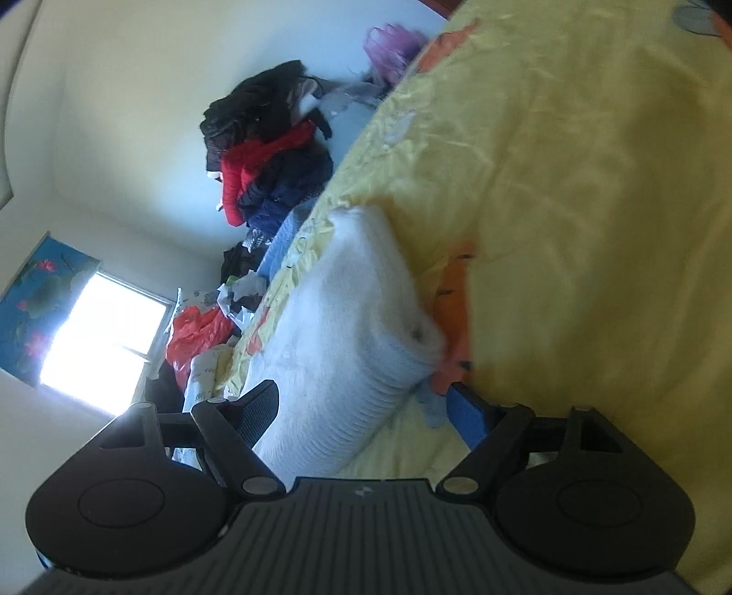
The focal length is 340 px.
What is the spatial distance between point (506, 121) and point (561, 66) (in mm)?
57

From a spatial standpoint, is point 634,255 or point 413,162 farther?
point 413,162

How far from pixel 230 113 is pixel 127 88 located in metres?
1.12

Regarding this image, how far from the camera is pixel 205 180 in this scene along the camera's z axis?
2.31 metres

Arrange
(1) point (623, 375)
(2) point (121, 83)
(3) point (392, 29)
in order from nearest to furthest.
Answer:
(1) point (623, 375) → (3) point (392, 29) → (2) point (121, 83)

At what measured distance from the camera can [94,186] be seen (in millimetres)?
2201

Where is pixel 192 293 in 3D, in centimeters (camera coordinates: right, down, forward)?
(-129.1, -10.4, 236.5)

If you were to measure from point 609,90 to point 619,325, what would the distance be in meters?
0.12

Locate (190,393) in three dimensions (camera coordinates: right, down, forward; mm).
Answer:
(-445, 224, 782)

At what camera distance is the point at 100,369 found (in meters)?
1.89

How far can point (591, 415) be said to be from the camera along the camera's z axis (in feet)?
0.25

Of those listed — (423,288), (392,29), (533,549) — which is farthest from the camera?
(392,29)

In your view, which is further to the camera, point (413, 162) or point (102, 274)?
point (102, 274)

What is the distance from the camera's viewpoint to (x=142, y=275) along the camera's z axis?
8.069ft

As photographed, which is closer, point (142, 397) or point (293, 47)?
point (293, 47)

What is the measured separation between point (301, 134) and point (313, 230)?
1.33 metres

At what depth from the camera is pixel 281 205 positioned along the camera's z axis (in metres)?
1.56

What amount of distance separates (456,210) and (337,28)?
2073 mm

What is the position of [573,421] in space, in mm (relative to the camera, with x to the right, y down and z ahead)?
(56, 31, 75)

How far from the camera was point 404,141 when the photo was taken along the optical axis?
0.33m

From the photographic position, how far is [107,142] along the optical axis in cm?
192.4

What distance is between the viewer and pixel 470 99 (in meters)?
0.24

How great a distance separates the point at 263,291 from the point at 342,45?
65.86 inches
